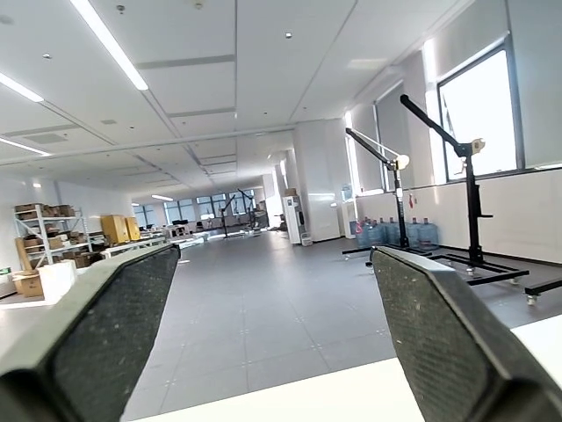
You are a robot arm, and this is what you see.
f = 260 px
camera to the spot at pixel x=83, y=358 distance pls It's 6 centimeters away.
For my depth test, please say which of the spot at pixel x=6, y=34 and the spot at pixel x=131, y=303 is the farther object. That would be the spot at pixel x=6, y=34.
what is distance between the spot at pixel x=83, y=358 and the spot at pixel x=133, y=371 Around 2 centimeters.
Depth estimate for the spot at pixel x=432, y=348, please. It's about 7 centimeters away.
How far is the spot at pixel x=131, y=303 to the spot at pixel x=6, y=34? I get 332 centimeters.
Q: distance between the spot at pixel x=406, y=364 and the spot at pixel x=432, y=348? Estimated: 2 centimeters.
